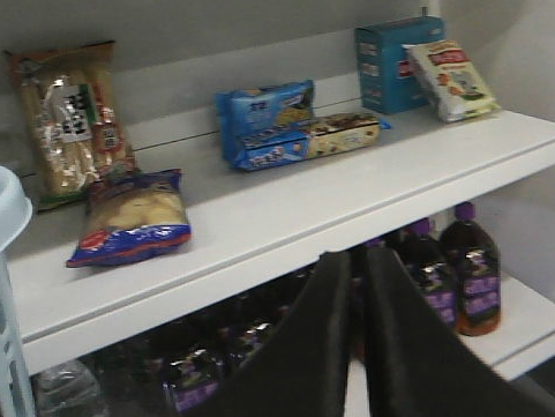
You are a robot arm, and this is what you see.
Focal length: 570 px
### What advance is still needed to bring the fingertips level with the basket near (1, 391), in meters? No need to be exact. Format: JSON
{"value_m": 0.13}

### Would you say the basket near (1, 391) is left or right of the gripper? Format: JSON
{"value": "left"}

